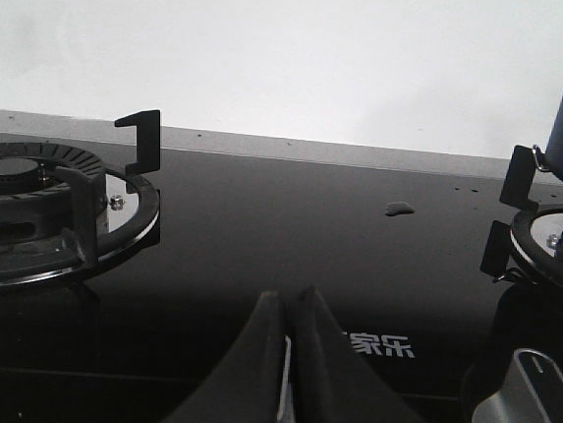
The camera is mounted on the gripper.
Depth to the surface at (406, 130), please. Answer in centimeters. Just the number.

56.4

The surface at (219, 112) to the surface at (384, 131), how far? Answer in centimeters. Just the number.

19.4

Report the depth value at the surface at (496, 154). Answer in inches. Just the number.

22.6

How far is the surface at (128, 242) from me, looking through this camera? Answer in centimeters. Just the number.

30.3

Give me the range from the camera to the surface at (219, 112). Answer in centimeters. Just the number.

55.4

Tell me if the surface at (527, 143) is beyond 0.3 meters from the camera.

Yes.

